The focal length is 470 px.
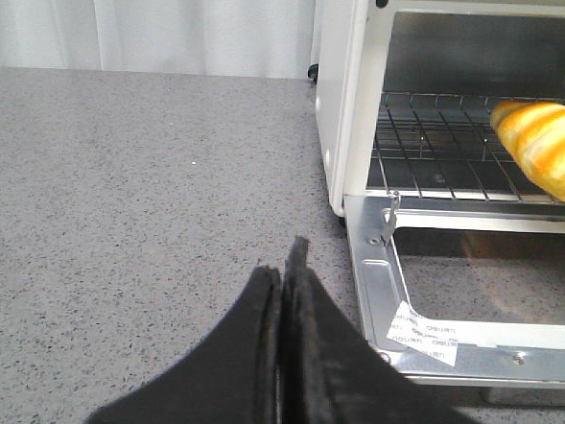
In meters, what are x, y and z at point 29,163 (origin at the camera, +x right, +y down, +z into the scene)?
(-0.256, -0.049, 0.482)

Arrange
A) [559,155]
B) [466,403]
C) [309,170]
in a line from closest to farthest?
1. [466,403]
2. [559,155]
3. [309,170]

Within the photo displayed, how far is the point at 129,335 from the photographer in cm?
31.0

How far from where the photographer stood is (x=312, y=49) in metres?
0.70

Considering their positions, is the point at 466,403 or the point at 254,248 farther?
the point at 254,248

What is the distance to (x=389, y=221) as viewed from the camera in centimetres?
33.2

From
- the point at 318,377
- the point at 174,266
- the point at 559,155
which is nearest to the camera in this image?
the point at 318,377

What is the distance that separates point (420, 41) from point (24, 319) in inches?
18.73

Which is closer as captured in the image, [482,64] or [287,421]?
[287,421]

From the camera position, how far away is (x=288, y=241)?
39.4 centimetres

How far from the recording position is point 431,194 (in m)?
0.38

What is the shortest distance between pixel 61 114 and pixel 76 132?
0.06 meters

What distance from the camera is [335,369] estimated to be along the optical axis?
0.07 meters

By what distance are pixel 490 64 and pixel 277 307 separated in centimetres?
53.4

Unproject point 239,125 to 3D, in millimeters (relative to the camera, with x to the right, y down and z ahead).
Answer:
(-53, -107, 577)

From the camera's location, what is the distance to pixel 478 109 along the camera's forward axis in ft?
1.75

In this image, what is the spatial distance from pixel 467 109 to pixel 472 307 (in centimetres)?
27.9

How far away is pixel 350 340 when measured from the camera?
0.09m

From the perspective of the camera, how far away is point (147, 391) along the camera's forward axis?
6.5 cm

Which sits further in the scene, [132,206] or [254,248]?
[132,206]

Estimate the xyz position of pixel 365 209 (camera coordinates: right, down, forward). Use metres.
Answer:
(0.065, -0.002, 0.364)

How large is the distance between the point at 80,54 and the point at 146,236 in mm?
440

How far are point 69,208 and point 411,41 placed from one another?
40.5cm
